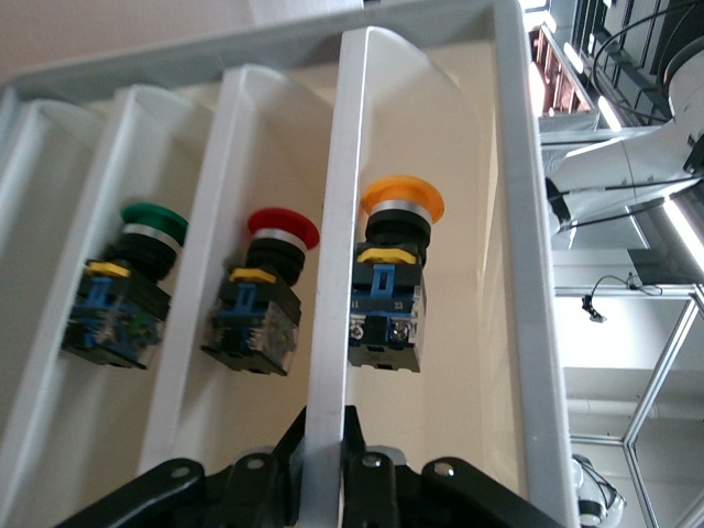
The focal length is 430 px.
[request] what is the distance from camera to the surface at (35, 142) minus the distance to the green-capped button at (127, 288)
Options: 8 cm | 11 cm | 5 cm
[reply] 5 cm
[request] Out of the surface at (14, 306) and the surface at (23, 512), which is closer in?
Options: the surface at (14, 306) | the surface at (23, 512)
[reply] the surface at (23, 512)
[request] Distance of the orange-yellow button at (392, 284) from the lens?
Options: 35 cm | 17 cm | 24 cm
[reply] 17 cm
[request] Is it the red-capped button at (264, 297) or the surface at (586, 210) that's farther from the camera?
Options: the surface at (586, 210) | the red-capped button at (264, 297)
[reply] the surface at (586, 210)
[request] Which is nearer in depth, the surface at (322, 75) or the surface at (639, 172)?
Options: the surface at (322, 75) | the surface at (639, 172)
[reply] the surface at (322, 75)
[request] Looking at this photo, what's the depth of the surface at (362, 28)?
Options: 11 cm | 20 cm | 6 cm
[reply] 20 cm
